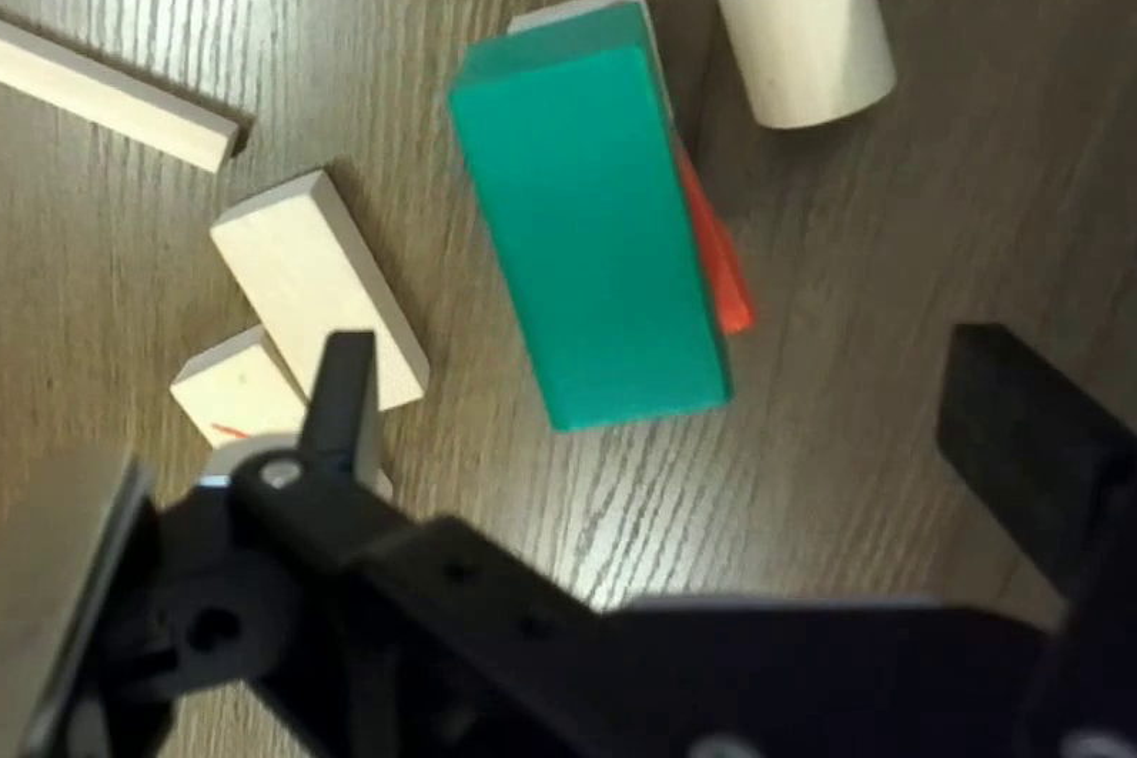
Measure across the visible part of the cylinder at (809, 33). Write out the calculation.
Real size ≈ 2.9 cm
Edge pixels: (733, 56), (881, 12)
Size in pixels = √((881 - 733)² + (56 - 12)²) = 154 px
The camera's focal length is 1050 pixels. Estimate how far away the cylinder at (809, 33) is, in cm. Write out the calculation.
Distance from the camera = focal length · real size / size in pixels = 1050 · 2.9 / 154 = 19.8 cm
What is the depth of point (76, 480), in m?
0.108
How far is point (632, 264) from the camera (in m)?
0.160
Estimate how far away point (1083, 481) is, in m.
0.127
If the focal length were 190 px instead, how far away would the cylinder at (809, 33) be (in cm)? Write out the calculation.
Distance from the camera = focal length · real size / size in pixels = 190 · 2.9 / 154 = 3.6 cm
